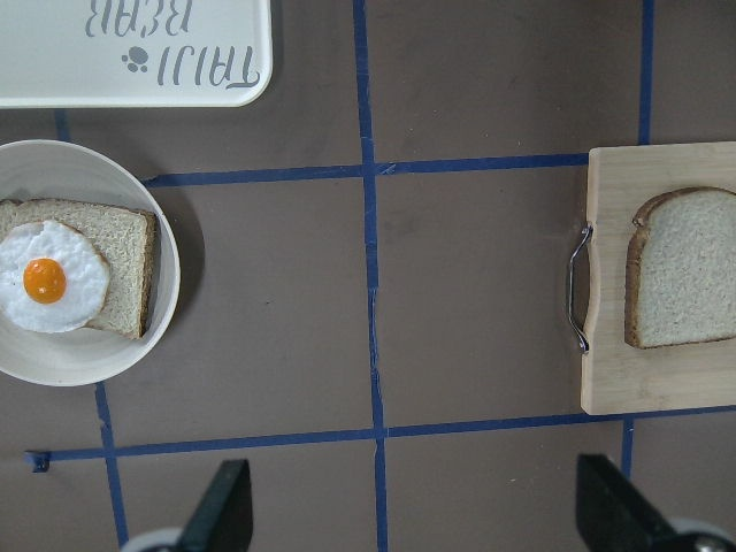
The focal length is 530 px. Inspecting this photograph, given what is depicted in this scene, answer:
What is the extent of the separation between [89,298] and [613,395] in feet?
1.508

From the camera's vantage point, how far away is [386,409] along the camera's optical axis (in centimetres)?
48.9

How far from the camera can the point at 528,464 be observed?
19.97 inches

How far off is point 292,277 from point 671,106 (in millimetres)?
356

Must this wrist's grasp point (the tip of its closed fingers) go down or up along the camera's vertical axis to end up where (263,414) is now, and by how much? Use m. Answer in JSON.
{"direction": "down", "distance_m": 0.069}

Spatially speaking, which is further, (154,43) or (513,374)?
(513,374)

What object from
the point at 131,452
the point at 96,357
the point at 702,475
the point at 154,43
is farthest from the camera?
the point at 702,475

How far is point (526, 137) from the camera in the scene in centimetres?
45.0

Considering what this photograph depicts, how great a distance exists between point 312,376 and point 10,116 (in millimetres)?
327

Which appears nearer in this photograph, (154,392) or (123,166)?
(123,166)

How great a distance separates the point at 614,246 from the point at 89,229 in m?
0.437

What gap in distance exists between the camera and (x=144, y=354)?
441 millimetres

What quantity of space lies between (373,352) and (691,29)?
0.384 metres

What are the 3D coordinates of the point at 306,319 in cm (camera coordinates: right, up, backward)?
(-6.0, -4.1, -46.9)

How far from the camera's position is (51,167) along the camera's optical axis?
421 millimetres

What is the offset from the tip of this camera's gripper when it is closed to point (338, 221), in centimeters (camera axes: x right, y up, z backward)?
(-4.2, 10.4, -29.5)

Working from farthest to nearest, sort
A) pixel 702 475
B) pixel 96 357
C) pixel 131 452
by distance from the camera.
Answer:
pixel 702 475 → pixel 131 452 → pixel 96 357

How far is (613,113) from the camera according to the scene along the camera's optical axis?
45.0cm

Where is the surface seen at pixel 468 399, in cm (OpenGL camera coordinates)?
(8.7, -11.8, -49.1)

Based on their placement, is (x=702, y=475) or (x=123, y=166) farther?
(x=702, y=475)

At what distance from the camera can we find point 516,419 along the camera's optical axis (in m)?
0.498

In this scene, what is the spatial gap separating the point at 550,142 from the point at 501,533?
37.3cm

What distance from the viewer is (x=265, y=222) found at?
45.1 centimetres

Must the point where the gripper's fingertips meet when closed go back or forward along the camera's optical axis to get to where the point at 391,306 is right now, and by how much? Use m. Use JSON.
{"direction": "forward", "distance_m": 0.311}

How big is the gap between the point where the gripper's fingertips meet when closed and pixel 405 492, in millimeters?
378

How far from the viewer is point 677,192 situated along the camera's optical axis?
44.5 centimetres

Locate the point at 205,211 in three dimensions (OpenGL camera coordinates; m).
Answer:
(-0.143, 0.052, -0.447)
